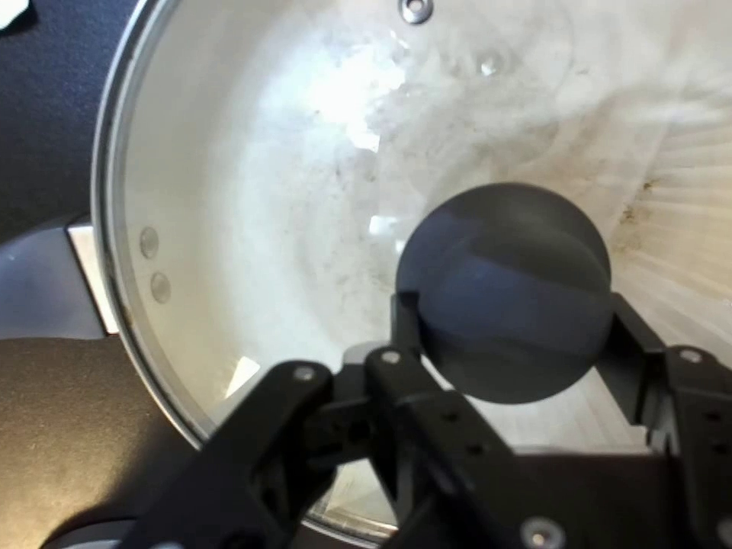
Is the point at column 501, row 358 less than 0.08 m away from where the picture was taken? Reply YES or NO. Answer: NO
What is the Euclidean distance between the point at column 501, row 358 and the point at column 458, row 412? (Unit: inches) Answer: 2.3 in
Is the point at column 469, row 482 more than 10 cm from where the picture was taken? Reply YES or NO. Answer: NO
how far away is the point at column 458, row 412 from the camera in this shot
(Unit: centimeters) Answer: 9.6 cm
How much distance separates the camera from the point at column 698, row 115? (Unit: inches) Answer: 8.3 in
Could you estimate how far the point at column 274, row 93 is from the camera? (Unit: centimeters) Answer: 22.6 cm
